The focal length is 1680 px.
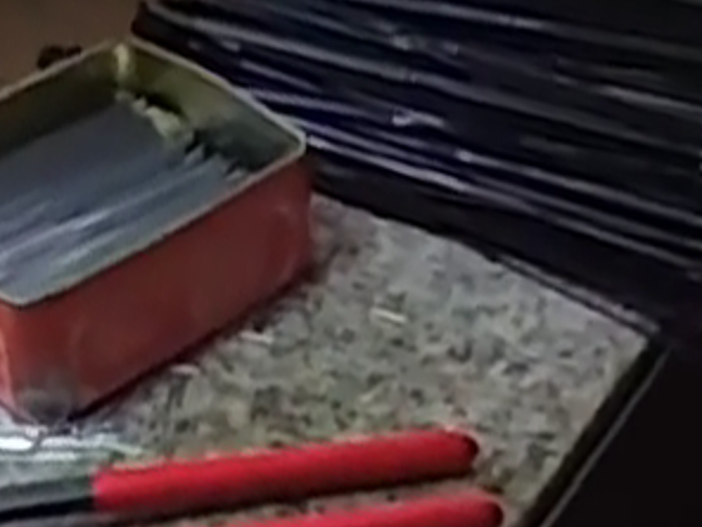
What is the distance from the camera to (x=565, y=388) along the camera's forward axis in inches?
19.91

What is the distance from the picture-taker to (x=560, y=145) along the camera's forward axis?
1.825 feet

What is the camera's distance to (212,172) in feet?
1.81

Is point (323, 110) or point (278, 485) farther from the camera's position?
point (323, 110)

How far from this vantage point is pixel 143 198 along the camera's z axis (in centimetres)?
53.5

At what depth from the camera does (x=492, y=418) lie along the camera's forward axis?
19.59 inches

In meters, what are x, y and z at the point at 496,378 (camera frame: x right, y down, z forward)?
(0.044, 0.035, 0.512)

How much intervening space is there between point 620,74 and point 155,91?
0.16 meters

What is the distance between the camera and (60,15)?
0.74 meters

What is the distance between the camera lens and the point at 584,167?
0.55 m

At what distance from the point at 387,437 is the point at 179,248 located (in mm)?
87

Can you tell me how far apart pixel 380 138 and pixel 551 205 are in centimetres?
7.6

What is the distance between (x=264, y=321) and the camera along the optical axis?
53.3cm

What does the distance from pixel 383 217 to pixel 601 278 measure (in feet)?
0.27

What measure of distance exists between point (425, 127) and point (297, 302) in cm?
9.0

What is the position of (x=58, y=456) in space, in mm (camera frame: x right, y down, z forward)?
(-86, 57, 488)

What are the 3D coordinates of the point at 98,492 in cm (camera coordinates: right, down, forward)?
(-6.9, 6.3, 45.7)

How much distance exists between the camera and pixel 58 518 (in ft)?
1.51

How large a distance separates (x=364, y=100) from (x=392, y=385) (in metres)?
0.14

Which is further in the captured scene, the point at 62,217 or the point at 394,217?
the point at 394,217

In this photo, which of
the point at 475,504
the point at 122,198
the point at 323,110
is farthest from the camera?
the point at 323,110

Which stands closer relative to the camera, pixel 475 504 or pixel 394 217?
pixel 475 504

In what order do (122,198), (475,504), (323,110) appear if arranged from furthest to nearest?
1. (323,110)
2. (122,198)
3. (475,504)
